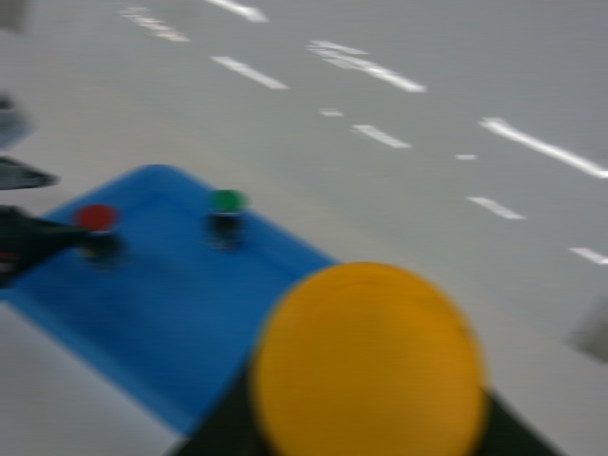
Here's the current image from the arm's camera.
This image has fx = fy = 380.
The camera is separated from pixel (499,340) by 0.504 meters.
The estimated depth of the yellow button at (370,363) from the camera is 0.064 meters.
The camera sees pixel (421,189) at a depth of 0.570 meters.
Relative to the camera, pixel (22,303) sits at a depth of 0.341 meters.
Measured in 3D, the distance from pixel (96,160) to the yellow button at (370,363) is 0.604 meters.
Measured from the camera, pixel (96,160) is 0.555 meters away.
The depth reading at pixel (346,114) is 0.583 meters.
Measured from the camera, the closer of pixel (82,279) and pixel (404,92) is pixel (82,279).
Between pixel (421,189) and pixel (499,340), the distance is 0.237 meters.
